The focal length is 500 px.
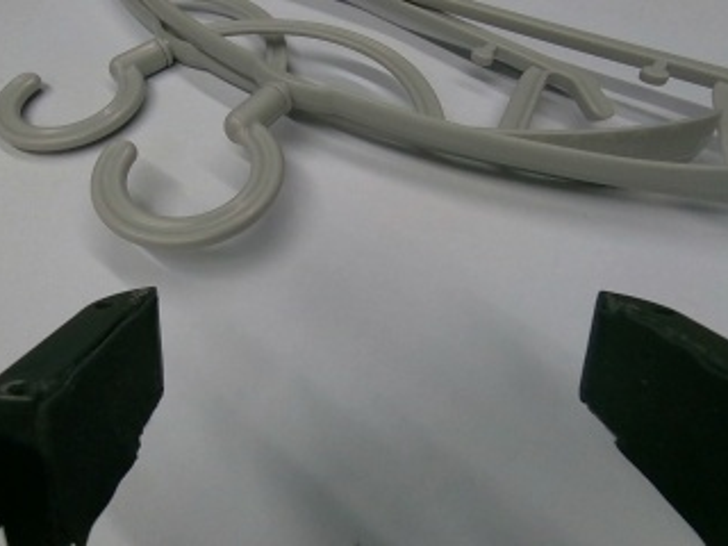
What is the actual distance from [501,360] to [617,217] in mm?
77

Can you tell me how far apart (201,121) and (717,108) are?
0.20 m

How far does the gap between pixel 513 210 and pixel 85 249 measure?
0.15 meters

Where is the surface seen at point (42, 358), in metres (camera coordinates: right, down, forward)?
(-0.045, 0.012, 0.065)

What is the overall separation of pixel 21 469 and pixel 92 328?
0.070 ft

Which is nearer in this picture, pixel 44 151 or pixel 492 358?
pixel 492 358

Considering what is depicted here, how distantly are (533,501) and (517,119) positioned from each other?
5.38 inches

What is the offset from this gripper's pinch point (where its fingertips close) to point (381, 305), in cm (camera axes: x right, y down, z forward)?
(0.6, 0.4, 4.5)

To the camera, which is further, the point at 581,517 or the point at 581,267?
the point at 581,267

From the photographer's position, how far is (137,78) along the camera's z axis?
8.30 inches

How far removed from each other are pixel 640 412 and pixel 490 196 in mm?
119

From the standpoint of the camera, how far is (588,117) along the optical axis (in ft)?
0.67

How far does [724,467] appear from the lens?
0.217ft

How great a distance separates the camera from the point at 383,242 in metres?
0.17

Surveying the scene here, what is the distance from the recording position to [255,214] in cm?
15.8

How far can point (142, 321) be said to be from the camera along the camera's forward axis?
7.9 centimetres

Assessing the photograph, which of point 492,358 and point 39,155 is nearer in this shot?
point 492,358

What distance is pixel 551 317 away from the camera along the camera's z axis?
6.22 inches

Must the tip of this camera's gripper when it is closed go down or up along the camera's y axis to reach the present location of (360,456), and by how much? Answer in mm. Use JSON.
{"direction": "down", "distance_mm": 42}

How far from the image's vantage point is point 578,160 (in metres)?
0.17

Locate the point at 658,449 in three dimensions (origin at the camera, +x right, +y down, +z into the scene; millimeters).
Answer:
(43, 26, 76)

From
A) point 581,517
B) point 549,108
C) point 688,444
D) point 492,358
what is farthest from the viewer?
point 549,108

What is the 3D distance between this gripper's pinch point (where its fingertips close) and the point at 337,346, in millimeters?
40

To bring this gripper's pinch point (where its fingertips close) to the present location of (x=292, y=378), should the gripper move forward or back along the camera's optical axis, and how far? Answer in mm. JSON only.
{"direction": "forward", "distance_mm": 29}

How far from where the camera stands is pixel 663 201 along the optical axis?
7.49 inches

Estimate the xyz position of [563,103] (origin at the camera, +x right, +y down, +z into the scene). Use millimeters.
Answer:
(87, -75, 225)

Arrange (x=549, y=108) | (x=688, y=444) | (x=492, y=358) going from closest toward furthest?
1. (x=688, y=444)
2. (x=492, y=358)
3. (x=549, y=108)
